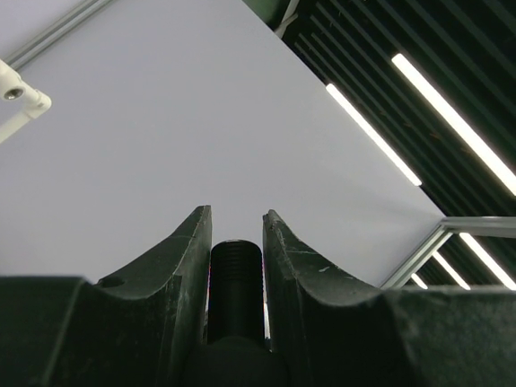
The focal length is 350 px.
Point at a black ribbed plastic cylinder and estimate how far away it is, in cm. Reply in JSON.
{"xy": [235, 283], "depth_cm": 12.9}
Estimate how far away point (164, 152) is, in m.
0.863
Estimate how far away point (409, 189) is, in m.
0.894
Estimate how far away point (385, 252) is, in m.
0.870
